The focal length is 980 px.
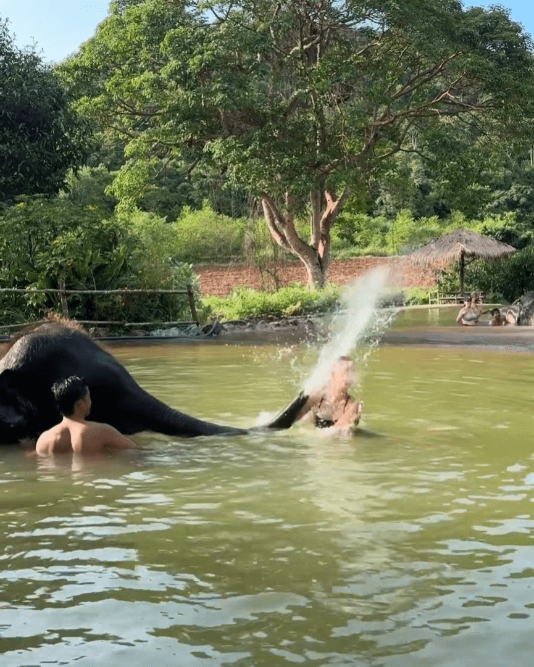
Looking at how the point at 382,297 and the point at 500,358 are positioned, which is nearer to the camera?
the point at 500,358

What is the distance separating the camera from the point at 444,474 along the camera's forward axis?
598 cm

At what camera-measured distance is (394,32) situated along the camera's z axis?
24172mm

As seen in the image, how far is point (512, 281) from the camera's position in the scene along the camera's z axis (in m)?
30.8

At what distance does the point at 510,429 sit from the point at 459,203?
19.2m

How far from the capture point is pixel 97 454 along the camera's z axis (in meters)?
6.50

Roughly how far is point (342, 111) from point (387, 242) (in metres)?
18.6

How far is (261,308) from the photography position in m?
22.1

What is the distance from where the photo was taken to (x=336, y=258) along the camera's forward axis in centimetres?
3912

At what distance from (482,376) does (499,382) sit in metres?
0.57

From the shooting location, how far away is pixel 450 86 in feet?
81.2

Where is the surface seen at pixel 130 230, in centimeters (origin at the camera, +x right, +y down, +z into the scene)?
(-312, -235, 2231)

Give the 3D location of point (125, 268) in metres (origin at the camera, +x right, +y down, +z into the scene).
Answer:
(-2.64, -1.20, 18.14)

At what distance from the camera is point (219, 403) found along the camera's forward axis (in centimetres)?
937

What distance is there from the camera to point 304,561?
4.23 meters

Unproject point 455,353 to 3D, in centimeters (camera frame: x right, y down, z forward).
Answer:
(280, 30, 1452)

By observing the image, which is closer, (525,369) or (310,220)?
(525,369)

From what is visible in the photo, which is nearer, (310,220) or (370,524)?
(370,524)

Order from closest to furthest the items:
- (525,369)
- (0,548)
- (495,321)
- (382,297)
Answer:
(0,548)
(525,369)
(495,321)
(382,297)

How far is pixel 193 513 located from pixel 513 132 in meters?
23.3

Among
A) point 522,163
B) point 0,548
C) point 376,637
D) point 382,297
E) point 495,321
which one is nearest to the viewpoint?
point 376,637

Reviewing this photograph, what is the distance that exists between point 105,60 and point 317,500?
2223 centimetres

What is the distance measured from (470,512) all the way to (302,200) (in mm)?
24273
